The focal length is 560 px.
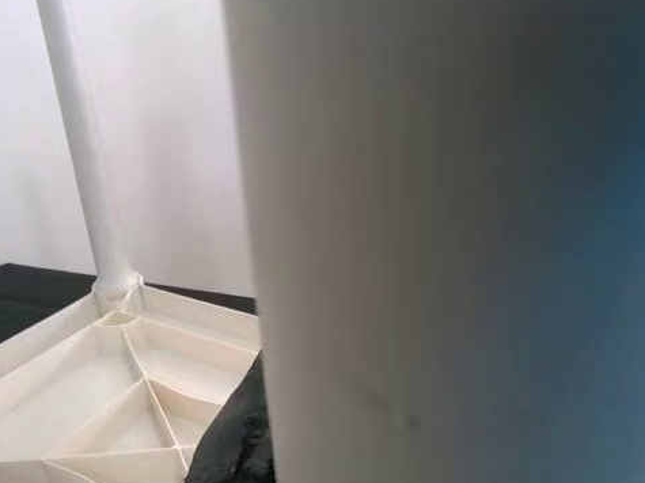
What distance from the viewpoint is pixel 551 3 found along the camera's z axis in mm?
43

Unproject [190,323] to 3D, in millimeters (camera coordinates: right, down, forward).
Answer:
(-134, 84, 579)

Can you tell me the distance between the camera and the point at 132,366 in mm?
523

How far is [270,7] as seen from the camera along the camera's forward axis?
5.3cm

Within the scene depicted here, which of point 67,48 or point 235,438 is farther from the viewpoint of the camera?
point 67,48

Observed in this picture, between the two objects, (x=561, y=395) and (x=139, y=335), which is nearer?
(x=561, y=395)

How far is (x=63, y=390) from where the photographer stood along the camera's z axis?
0.499 m

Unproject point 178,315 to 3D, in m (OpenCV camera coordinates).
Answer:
(-0.148, 0.077, 0.588)

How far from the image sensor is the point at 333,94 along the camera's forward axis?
2.01 inches

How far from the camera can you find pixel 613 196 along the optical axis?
0.047m

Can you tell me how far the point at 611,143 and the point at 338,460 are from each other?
0.145 ft

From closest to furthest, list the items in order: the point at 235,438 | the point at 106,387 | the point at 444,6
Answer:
the point at 444,6 → the point at 235,438 → the point at 106,387

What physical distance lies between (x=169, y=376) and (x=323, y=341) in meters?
0.483

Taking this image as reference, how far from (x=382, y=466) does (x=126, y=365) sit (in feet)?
1.671

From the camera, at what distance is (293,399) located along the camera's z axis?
0.066 meters

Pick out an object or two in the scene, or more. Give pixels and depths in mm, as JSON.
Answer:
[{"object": "table", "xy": [83, 400], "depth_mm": 483}, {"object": "leg", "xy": [503, 265], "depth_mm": 50}]

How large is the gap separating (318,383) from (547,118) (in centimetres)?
3.7

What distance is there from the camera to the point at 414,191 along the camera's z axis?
50 mm
